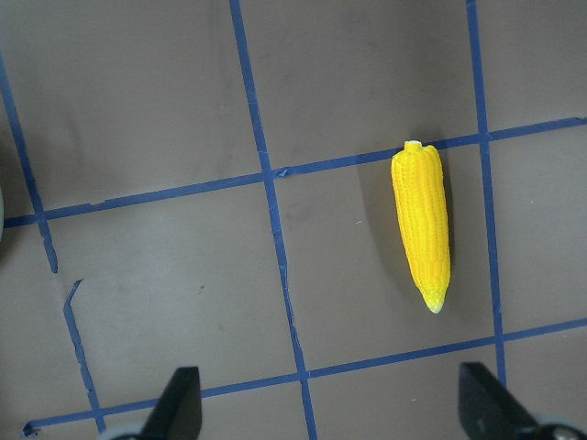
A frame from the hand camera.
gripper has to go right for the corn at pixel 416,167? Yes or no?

Yes.

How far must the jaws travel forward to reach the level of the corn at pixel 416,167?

10.7 in forward.

